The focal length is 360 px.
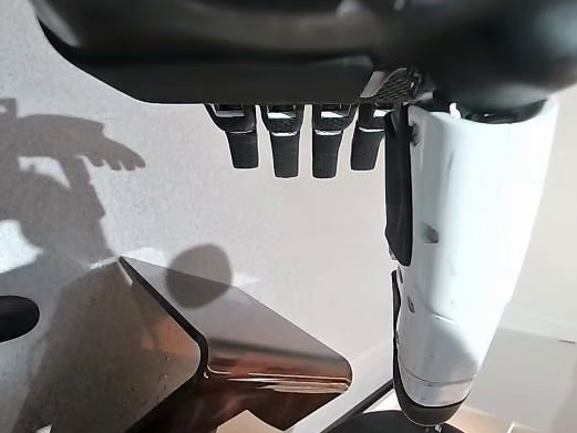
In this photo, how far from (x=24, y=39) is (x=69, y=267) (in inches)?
15.06

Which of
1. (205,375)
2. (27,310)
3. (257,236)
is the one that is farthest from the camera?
(257,236)

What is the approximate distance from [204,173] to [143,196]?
0.139m

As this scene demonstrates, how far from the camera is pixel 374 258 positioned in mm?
1213

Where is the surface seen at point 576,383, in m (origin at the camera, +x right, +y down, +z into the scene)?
(0.863, 0.502, 1.029)

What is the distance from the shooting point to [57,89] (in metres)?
0.616

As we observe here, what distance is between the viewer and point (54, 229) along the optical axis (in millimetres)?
621

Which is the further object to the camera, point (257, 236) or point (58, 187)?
point (257, 236)

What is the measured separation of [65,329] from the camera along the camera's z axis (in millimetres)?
636

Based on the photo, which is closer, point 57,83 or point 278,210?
point 57,83

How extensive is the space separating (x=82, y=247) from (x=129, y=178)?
146mm

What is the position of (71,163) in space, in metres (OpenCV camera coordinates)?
(-0.375, -0.093, 0.633)

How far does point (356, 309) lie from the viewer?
113.6cm

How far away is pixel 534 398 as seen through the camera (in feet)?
3.327

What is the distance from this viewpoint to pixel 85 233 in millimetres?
649

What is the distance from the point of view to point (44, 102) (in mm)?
607

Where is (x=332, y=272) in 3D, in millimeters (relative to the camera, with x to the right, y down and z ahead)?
(133, 168, 1064)

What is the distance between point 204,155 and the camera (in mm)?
791

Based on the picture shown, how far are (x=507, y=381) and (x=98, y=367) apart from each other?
117.0 cm

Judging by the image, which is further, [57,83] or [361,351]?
[361,351]

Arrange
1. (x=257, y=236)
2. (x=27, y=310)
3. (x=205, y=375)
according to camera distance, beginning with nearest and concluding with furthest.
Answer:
(x=205, y=375), (x=27, y=310), (x=257, y=236)

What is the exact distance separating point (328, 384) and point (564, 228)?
1262 mm

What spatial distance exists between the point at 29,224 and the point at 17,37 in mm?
302
